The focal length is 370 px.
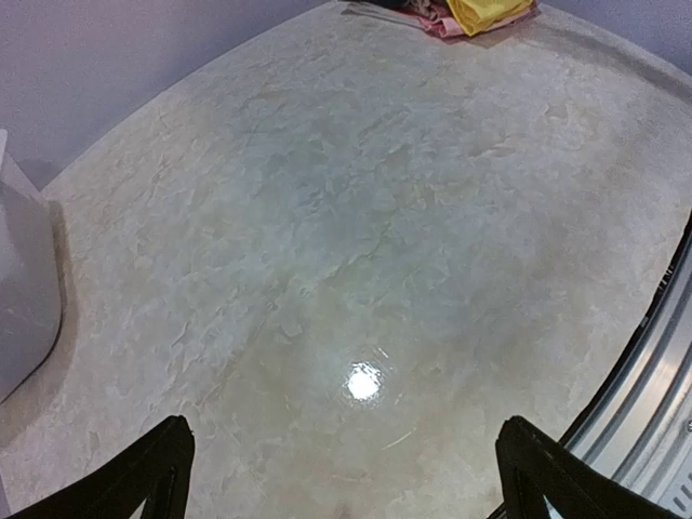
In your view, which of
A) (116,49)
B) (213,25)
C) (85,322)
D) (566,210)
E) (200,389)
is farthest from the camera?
(213,25)

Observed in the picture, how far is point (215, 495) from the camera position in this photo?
21.9 cm

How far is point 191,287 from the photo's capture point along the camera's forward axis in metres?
0.318

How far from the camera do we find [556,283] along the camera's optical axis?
25.9 centimetres

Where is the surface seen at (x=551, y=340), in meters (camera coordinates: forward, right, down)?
(0.237, 0.154, 0.064)

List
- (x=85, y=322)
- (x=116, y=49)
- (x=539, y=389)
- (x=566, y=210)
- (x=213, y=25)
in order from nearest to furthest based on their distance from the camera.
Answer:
1. (x=539, y=389)
2. (x=566, y=210)
3. (x=85, y=322)
4. (x=116, y=49)
5. (x=213, y=25)

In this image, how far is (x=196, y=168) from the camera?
0.406 metres

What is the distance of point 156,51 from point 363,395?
0.614 meters

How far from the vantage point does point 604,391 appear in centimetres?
20.7

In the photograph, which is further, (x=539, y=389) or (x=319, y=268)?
(x=319, y=268)

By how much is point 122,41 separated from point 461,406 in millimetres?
669

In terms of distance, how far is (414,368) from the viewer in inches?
9.78

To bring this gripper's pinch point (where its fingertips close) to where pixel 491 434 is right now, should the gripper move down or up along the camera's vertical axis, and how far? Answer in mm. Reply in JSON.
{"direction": "down", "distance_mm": 68}

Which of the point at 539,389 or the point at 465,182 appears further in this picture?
the point at 465,182

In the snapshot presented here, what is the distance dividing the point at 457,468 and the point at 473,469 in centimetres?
1.0

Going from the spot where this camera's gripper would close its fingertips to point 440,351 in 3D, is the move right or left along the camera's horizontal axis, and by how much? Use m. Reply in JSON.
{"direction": "right", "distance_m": 0.069}

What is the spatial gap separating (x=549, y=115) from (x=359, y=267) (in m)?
0.287

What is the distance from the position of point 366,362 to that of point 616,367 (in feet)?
0.632

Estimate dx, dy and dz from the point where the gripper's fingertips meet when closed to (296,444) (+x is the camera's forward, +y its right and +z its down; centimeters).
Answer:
(14.0, -3.3, 8.1)

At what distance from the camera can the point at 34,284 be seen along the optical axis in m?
0.285

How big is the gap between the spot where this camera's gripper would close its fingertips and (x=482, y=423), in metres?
0.169

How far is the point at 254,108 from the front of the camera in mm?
448

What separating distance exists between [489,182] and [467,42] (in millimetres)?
285

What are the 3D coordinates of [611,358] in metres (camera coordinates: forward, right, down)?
(0.219, 0.201, 0.079)

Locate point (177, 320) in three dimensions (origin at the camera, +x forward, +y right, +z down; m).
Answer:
(0.302, -0.148, 0.060)

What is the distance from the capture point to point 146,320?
1.011ft

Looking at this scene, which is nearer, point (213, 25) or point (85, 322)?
point (85, 322)
